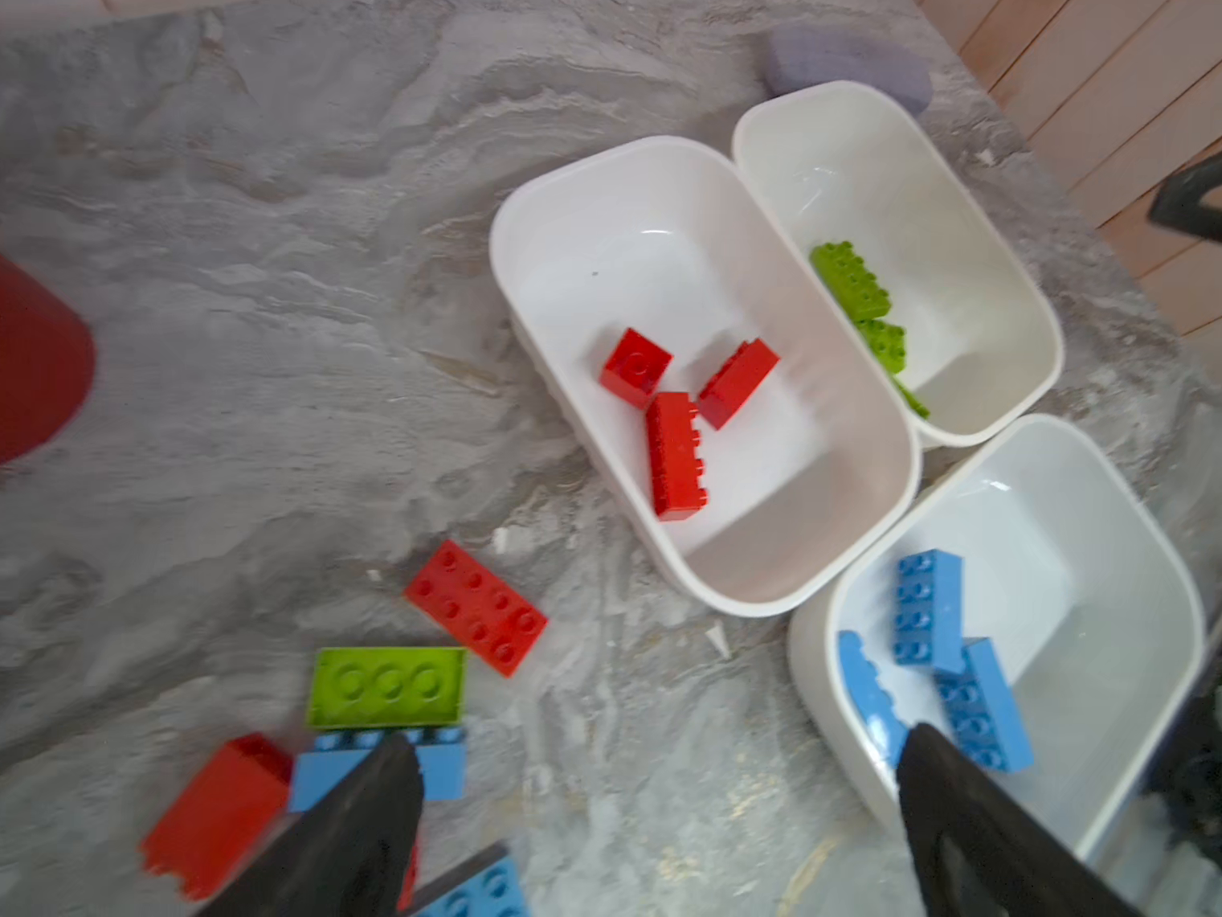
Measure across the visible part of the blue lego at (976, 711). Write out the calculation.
Real span ≈ 3.6 cm
Opposite edges: (949, 721), (1013, 698)
Span in the image = √((1013 - 949)² + (721 - 698)²) = 68 px
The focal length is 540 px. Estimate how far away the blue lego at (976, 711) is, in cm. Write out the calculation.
Depth = focal length · real span / span in the image = 540 · 3.6 / 68 = 28.6 cm
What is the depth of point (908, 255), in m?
0.428
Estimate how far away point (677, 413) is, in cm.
30.2
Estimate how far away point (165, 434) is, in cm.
26.4
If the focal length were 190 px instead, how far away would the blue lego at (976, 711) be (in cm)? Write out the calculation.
Depth = focal length · real span / span in the image = 190 · 3.6 / 68 = 10.1 cm
